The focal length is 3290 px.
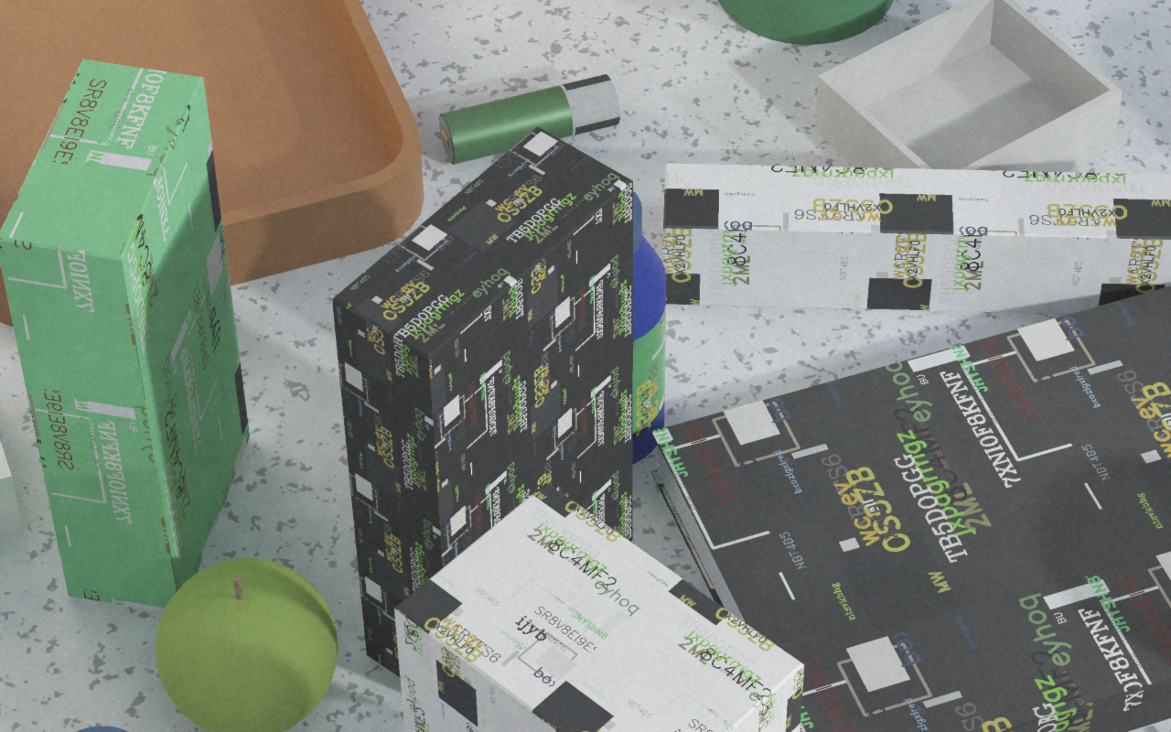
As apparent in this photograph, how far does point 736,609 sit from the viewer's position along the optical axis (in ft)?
3.763

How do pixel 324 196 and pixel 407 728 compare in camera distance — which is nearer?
pixel 407 728

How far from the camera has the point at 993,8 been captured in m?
1.342

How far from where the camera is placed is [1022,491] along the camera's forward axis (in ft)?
3.834

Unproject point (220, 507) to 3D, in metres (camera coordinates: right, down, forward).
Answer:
(-0.133, 0.051, 1.193)

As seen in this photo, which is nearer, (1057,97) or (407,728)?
(407,728)

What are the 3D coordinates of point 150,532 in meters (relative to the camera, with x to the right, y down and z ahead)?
(-0.150, 0.057, 1.131)

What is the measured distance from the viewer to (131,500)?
1120 millimetres

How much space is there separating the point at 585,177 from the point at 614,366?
0.268ft

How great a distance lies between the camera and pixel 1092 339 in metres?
1.217

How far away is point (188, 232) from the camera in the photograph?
1.096 meters

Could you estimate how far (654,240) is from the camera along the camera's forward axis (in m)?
1.286

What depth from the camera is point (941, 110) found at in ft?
4.362

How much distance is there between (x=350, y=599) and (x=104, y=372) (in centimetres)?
14.6

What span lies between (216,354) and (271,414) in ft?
0.251

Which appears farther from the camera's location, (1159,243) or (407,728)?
(1159,243)

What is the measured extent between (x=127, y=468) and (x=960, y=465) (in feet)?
0.973
